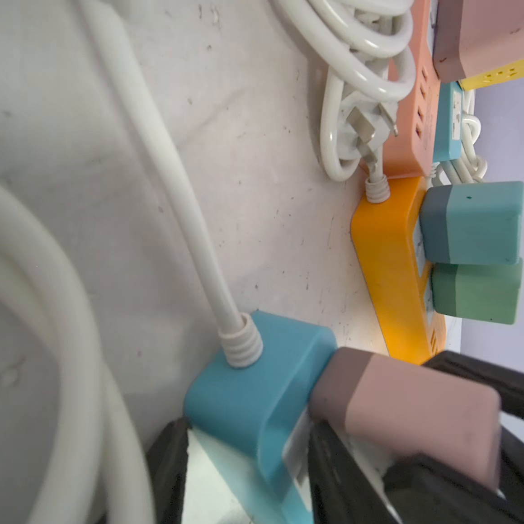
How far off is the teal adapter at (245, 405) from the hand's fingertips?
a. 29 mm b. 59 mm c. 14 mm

c. 14 mm

